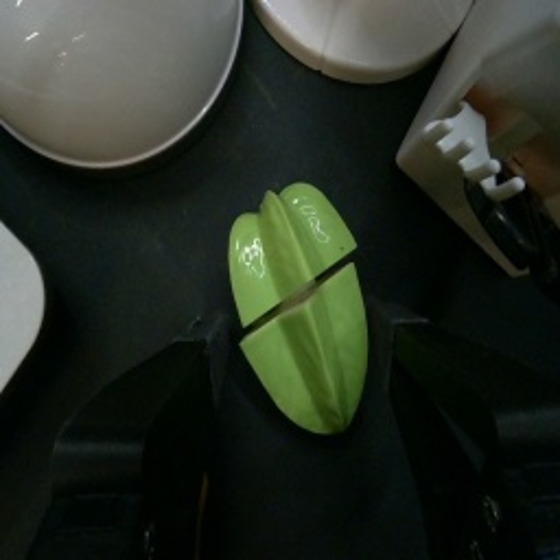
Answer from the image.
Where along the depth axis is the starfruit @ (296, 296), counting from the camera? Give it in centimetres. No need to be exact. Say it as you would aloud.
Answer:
Twelve centimetres
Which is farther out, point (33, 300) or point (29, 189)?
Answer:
Point (29, 189)
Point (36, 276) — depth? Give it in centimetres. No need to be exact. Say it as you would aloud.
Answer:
Twelve centimetres
